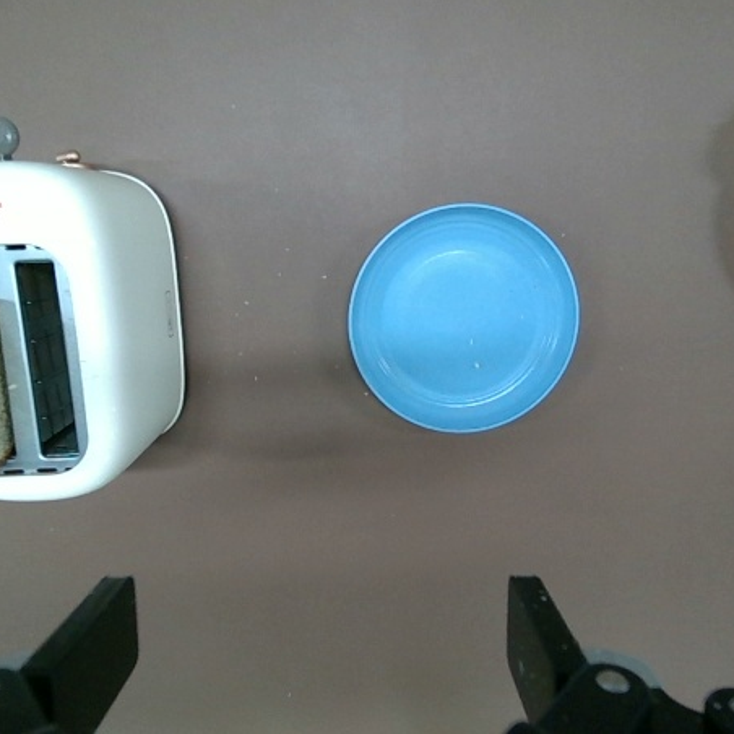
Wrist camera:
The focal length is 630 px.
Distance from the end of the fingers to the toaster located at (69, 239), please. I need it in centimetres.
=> 31.0 centimetres, roughly.
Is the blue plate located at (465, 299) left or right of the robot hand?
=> Right for the blue plate located at (465, 299).
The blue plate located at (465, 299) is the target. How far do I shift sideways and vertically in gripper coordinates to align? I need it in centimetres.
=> It's 9.8 centimetres to the right and 7.3 centimetres up in the gripper's frame.
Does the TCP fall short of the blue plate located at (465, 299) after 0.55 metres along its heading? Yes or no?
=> No
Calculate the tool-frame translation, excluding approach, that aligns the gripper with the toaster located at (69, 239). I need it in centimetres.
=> The in-plane displacement from the gripper axis to the toaster located at (69, 239) amounts to 17.2 centimetres to the left and 11.1 centimetres up.
